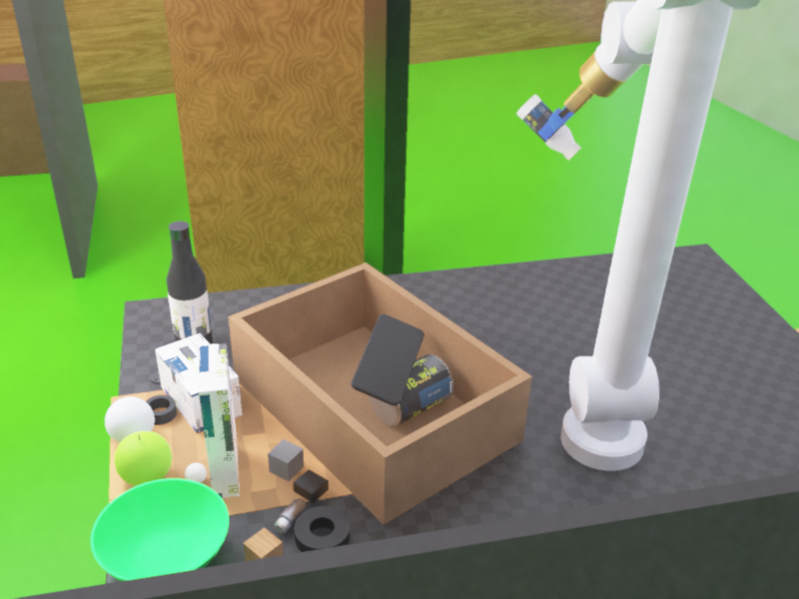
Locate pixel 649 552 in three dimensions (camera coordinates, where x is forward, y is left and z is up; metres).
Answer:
(0.769, -0.221, -0.224)

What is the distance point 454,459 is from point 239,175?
1.456m

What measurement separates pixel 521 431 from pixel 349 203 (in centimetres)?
140.1

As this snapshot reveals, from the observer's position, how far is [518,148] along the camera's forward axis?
13.425 feet

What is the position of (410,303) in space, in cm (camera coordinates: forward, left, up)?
(135.8, -1.8, -0.7)

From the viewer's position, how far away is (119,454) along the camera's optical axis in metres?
1.147

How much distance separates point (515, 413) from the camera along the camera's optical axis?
1.224m

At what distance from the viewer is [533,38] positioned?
5.296 meters

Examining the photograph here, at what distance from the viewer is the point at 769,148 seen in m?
4.160

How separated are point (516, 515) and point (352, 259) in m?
1.576

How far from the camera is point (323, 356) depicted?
1.423 metres

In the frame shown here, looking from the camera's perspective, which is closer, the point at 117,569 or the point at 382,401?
the point at 117,569

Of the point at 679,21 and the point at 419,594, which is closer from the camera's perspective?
the point at 419,594

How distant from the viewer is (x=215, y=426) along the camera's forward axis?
109.3 cm

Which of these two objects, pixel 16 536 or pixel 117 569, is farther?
pixel 16 536

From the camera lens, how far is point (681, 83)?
0.922 metres

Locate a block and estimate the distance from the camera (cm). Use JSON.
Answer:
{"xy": [311, 485], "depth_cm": 116.0}

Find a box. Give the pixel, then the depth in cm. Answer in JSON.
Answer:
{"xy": [219, 419], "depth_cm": 108.8}

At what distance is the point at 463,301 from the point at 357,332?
21.7 centimetres
